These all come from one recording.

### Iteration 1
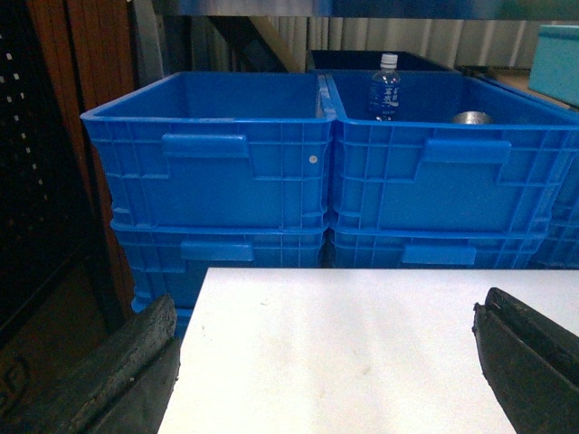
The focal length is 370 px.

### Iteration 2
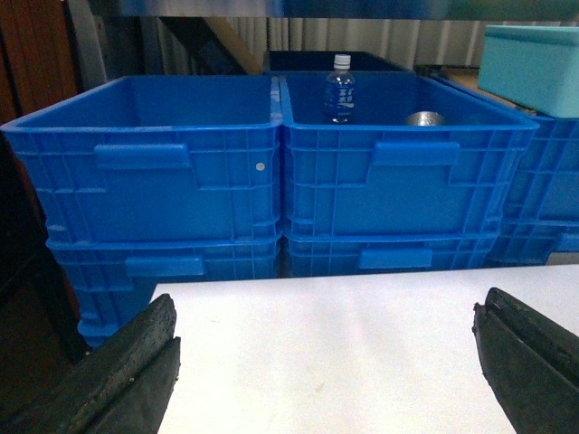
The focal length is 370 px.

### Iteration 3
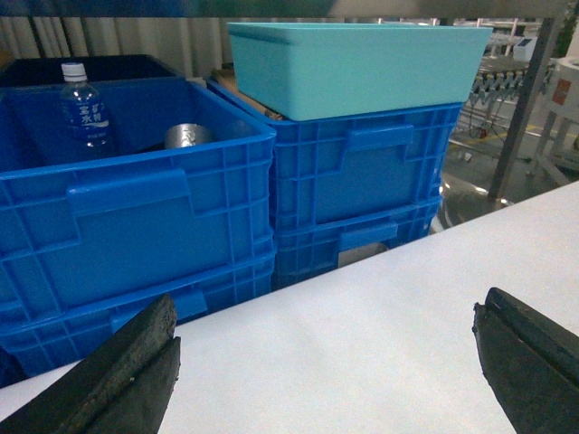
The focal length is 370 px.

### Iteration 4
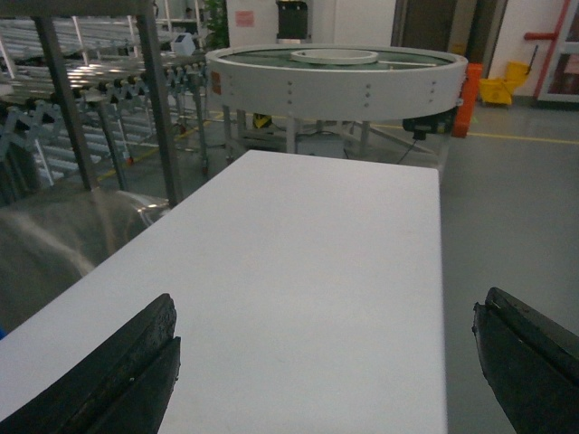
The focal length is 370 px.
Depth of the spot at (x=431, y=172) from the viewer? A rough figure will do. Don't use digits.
eighty-six centimetres
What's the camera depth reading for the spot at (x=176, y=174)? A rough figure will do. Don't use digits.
one hundred twenty-three centimetres
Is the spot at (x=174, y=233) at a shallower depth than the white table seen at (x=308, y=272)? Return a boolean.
false
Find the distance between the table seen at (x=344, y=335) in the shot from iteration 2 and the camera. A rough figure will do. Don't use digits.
forty-two centimetres
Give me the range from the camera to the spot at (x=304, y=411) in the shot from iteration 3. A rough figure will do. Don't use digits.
thirty-four centimetres
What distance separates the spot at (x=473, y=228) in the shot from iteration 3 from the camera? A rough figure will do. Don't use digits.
sixty-four centimetres
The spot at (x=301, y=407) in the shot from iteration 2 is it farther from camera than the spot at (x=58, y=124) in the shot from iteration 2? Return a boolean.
false
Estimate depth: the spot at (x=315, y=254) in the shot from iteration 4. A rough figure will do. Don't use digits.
fifty-eight centimetres
